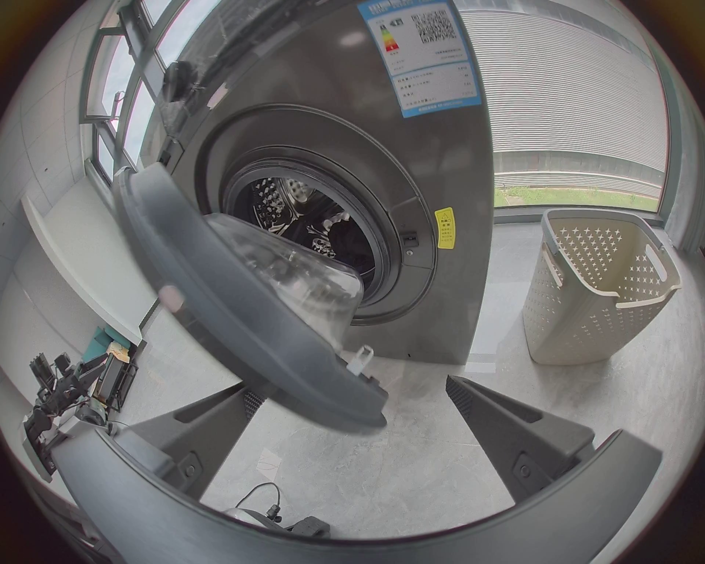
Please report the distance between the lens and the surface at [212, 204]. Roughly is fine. Approximately 0.29 meters.
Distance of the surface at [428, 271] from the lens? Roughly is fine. 0.26 meters.
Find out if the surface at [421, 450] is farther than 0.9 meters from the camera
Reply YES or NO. NO.
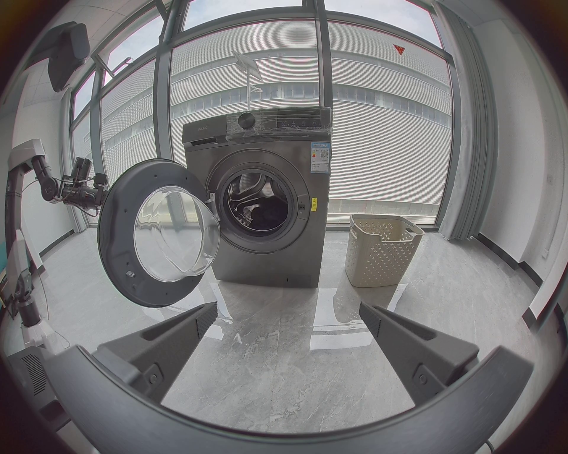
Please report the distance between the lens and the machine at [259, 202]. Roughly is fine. Approximately 0.66 meters.
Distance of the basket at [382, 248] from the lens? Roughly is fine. 0.65 meters.
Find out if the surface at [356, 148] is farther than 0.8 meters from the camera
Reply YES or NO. YES.
